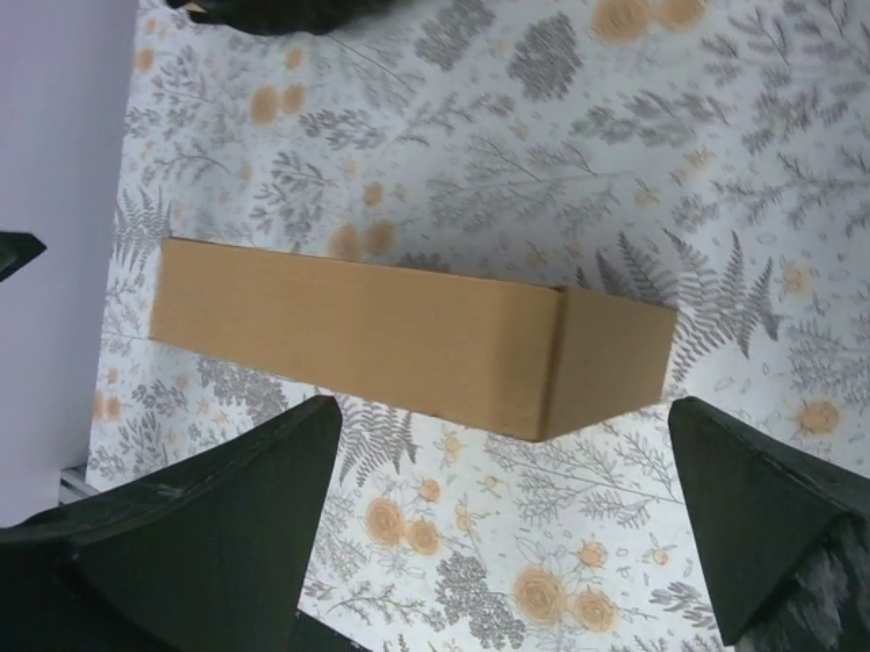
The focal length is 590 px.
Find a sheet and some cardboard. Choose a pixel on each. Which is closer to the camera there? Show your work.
Sheet: at (783, 166), depth ≈ 34.9 cm
Cardboard: at (524, 360), depth ≈ 22.7 cm
Depths: 22.7 < 34.9
Answer: cardboard
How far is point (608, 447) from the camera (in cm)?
39.9
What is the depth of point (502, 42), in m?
0.442
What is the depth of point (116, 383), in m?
0.689
